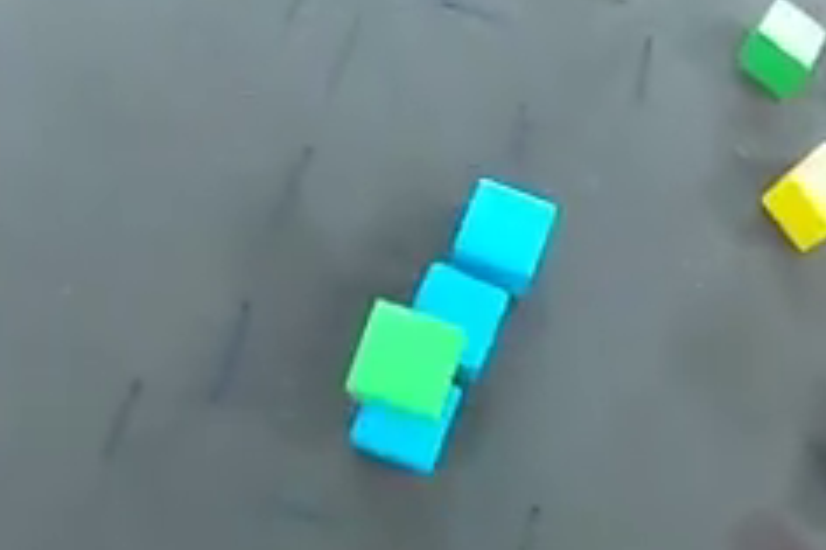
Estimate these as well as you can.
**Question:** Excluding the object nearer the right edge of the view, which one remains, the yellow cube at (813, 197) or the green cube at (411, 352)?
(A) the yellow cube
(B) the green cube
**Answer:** B

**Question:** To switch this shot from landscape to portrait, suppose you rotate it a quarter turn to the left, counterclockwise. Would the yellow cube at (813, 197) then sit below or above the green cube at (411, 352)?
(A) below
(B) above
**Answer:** B

